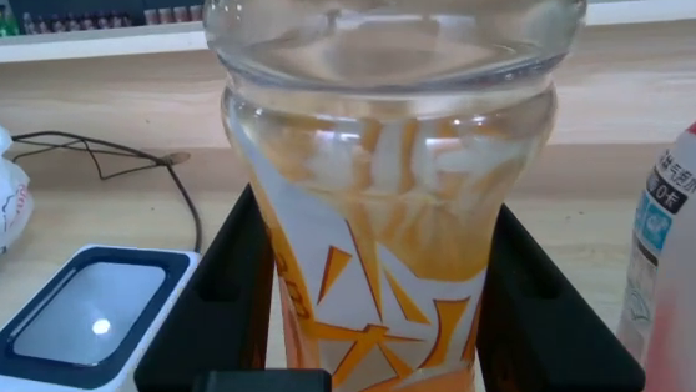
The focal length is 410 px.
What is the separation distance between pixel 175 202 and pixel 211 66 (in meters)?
0.20

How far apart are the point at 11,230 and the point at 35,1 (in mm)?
2139

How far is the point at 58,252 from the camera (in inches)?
15.40

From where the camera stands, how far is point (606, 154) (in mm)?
484

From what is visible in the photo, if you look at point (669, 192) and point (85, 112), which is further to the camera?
point (85, 112)

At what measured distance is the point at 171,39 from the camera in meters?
0.44

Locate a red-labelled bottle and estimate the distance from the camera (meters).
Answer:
(686, 237), 0.127 meters

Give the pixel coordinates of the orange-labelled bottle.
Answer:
(387,206)

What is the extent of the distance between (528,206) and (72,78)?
62.8 cm

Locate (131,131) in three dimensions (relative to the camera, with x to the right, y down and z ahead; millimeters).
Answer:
(-333, -98, 612)

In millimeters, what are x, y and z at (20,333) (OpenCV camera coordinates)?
(-179, 75, 215)

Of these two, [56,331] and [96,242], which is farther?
[96,242]

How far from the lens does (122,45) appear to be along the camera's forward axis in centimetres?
44.3

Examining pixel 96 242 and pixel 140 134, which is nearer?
pixel 96 242

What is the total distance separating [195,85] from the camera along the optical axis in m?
0.56

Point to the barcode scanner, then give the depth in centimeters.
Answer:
(75,325), 21.6 centimeters

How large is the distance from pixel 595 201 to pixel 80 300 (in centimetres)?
43.7

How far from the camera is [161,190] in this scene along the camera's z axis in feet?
1.63

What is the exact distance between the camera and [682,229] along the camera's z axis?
0.418 ft

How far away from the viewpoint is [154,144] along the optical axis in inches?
24.32
